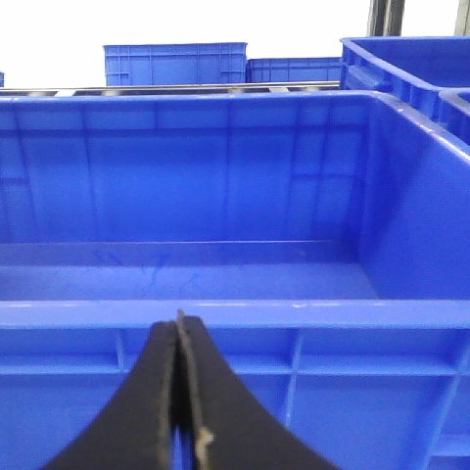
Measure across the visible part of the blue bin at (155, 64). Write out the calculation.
True span ≈ 41.8 cm
Edge pixels: (106, 65), (245, 62)
Span in pixels = √((245 - 106)² + (65 - 62)²) = 139 px
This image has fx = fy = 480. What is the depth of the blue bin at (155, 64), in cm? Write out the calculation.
Distance from the camera = focal length · true span / span in pixels = 480 · 41.8 / 139 = 144.3 cm
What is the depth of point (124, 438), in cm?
6.9
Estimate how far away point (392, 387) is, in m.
0.20
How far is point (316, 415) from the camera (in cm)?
21.2
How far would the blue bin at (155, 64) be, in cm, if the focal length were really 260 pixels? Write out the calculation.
Distance from the camera = focal length · true span / span in pixels = 260 · 41.8 / 139 = 78.2 cm
